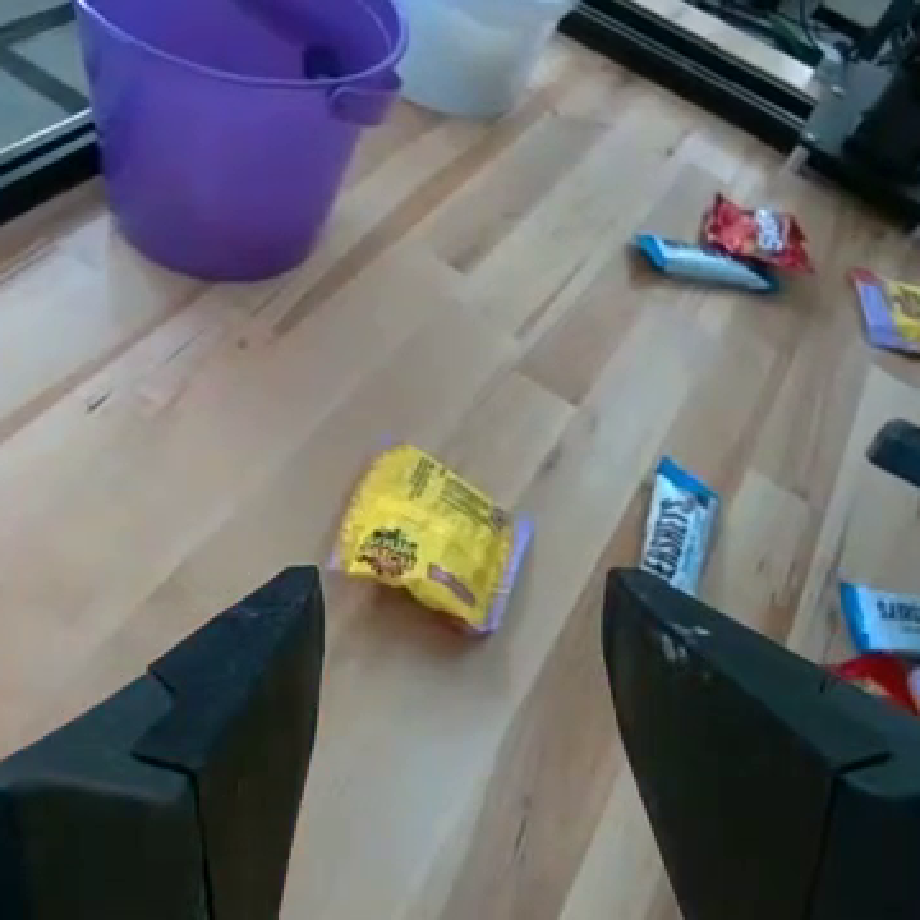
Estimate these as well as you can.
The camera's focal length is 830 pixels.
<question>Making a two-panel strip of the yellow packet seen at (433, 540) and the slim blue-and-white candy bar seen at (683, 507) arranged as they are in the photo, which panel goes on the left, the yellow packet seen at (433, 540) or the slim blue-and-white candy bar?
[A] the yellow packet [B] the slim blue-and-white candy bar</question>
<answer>[A] the yellow packet</answer>
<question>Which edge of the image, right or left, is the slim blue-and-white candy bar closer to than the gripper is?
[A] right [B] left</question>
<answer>[A] right</answer>
